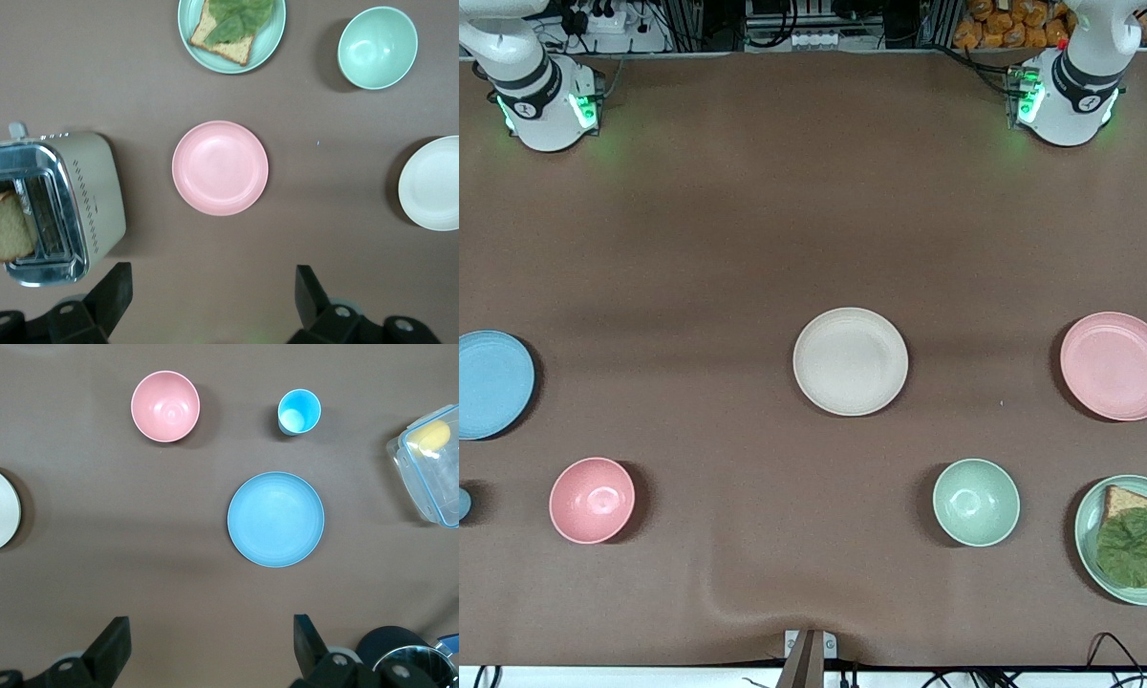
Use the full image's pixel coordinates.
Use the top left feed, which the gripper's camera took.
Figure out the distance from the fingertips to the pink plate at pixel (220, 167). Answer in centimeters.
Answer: 43.9
